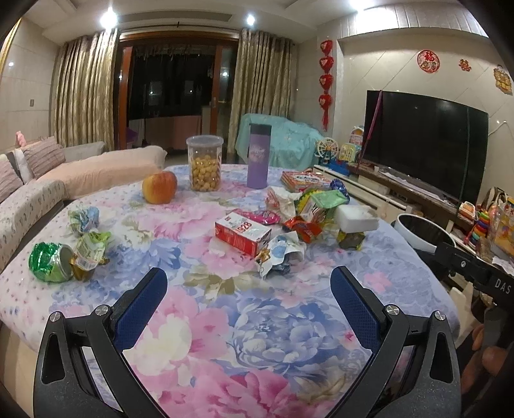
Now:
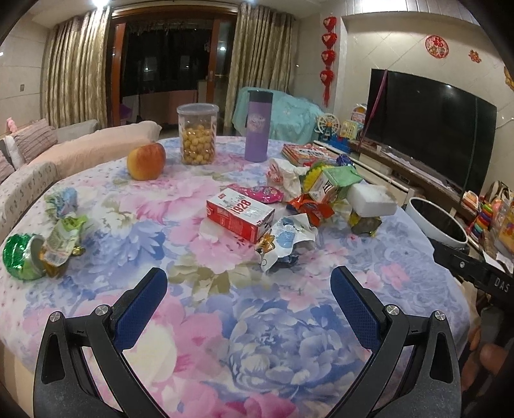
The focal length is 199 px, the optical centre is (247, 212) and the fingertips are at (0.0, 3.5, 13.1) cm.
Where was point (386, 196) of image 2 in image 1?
[368, 214]
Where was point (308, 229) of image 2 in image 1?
[298, 243]
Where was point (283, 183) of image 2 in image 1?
[279, 207]
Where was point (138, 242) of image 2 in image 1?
[158, 255]
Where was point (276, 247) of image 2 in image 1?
[271, 257]
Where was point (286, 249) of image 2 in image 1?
[279, 259]
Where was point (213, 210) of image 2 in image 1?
[220, 230]
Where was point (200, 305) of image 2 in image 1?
[211, 302]
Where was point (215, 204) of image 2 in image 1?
[222, 225]
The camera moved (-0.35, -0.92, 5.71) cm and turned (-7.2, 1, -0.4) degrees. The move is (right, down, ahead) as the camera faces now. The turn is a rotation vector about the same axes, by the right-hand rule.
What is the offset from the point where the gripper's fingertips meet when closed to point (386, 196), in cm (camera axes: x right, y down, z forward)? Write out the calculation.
Same point in image 1: (368, 214)
Lens distortion: too large to triangulate
Depth by eye ≈ 24.4 cm
Right of the camera ≈ 20.9 cm
Down from the camera ≈ -2.4 cm
From the fingertips = (right, down, depth) − fingertips = (20.9, -2.4, 24.4) − (0.0, 3.5, 13.1) = (20.9, -5.9, 11.3) cm
Between the fingers? no
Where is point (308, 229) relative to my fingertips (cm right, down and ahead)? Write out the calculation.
Same point in image 1: (298, 243)
Lens distortion: too large to triangulate
Depth by eye ≈ 21.7 cm
Right of the camera ≈ 6.9 cm
Down from the camera ≈ 1.9 cm
From the fingertips = (right, down, depth) − fingertips = (6.9, 1.9, 21.7) − (0.0, 3.5, 13.1) = (6.9, -1.6, 8.6) cm
Between the fingers? no
